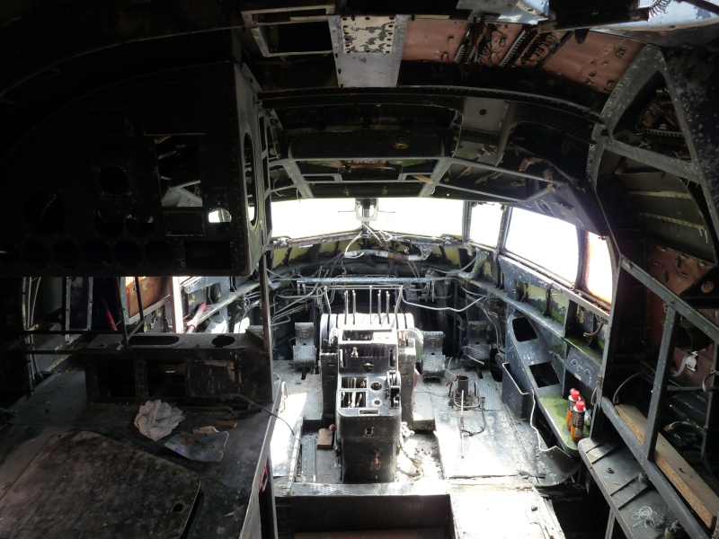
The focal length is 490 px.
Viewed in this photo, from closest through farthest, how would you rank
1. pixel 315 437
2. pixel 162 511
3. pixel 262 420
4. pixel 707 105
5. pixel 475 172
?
pixel 707 105
pixel 162 511
pixel 262 420
pixel 475 172
pixel 315 437

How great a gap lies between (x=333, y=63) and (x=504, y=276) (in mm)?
5277

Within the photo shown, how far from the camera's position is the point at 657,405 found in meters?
3.59

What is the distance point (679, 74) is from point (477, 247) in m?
5.47

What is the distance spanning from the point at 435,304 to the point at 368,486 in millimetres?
4249

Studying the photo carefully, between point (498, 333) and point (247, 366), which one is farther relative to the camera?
point (498, 333)

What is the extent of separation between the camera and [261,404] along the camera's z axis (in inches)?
147

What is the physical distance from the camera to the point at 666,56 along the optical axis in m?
2.35

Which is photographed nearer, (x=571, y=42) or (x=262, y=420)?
(x=571, y=42)

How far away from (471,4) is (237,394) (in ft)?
9.82

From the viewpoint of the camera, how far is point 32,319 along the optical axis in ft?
13.3

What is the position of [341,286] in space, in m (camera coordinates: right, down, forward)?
(-0.31, 0.28, 8.23)

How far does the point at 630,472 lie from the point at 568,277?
2248 millimetres

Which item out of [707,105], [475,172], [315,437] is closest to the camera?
[707,105]

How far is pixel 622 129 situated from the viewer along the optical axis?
10.1 feet

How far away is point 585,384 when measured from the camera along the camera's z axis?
5305mm

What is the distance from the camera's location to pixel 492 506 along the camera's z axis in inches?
191

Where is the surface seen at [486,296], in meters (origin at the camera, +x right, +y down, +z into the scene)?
(1.99, 0.42, 7.74)

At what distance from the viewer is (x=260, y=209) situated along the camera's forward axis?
10.3ft

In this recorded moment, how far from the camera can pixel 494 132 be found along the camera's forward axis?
3729mm

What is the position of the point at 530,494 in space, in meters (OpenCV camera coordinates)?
(1.72, 2.26, 4.96)

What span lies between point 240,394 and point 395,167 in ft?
8.10

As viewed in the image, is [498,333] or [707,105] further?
[498,333]
